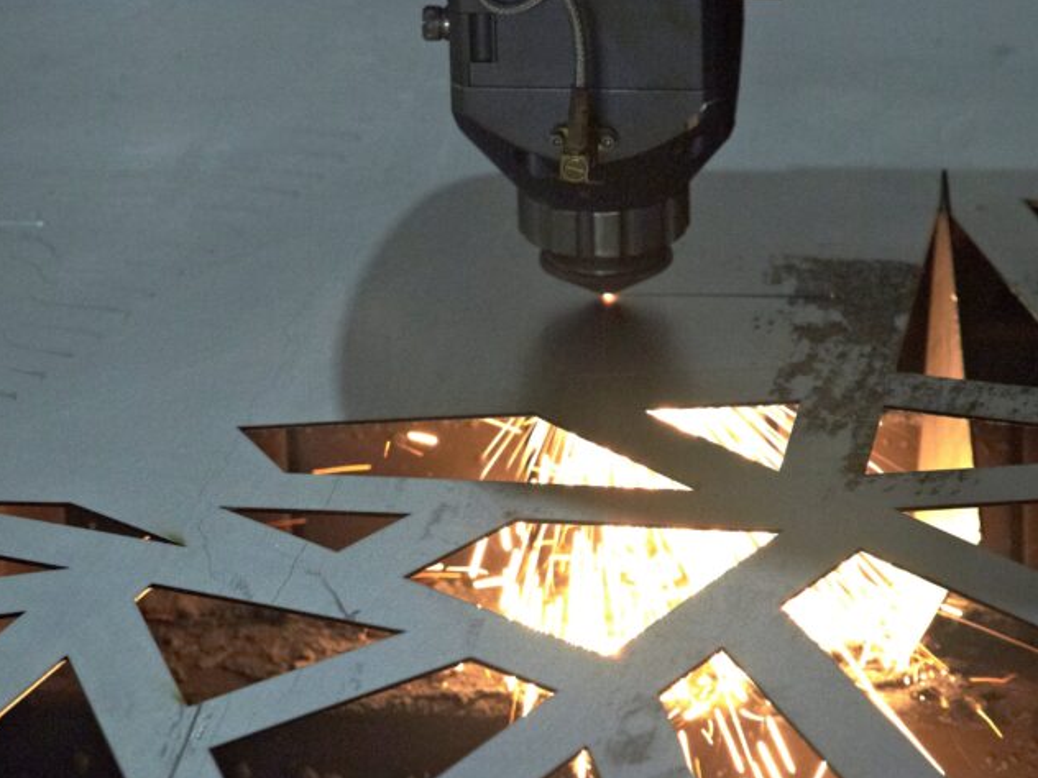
Tell me how far into the scene the triangular cutout at x=454, y=453 sits, measured from the camera. (in feet) Roughly is fine.
4

